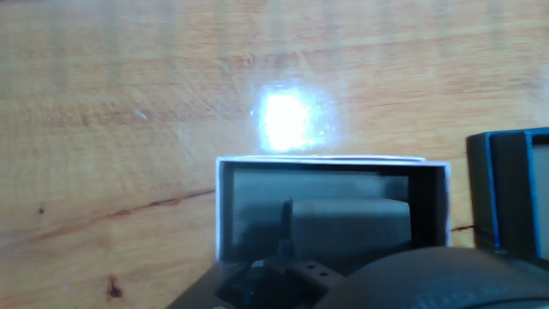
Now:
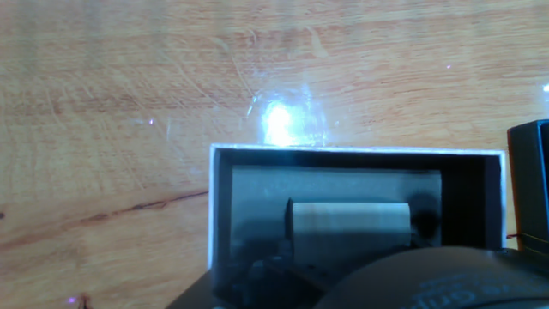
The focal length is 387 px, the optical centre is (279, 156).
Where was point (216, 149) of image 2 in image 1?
[221, 161]
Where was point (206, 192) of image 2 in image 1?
[212, 192]
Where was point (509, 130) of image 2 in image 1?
[467, 138]
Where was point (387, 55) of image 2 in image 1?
[364, 74]
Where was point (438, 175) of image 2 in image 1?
[405, 178]
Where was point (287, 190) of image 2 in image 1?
[279, 189]
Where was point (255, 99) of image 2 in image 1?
[252, 112]
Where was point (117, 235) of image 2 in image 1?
[137, 227]
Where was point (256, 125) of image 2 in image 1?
[254, 135]
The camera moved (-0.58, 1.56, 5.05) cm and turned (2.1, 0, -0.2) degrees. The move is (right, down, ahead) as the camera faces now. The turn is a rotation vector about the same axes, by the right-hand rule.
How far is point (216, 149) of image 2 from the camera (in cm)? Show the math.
In image 1: (221, 161)
Lens distortion: small
With the camera's turn undone = (221, 161) rotated by (-2.1, 0, 0.2) degrees = (221, 175)
Shift in y = 175 - 149 = 26 px
Pixels from centre = 175 - 156 = 19 px
Depth = (focal length · move down - pixels from centre · move ahead) / shift = (387 · 1.56 - 19 · 5.05) / 26 = (603.72 - 95.95) / 26 = 507.77 / 26 = 19.5 cm
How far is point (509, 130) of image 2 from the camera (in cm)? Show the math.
In image 1: (467, 138)
Lens distortion: small
With the camera's turn undone = (467, 138) rotated by (-2.1, 0, 0.2) degrees = (467, 153)
Shift in x = 467 - 509 = -42 px
Pixels from centre = 467 - 279 = 188 px
Depth = (focal length · move right - pixels from centre · move ahead) / shift = (387 · (-0.58) - 188 · 5.05) / (-42) = (-224.46 - 949.4) / (-42) = -1173.86 / (-42) = 27.9 cm
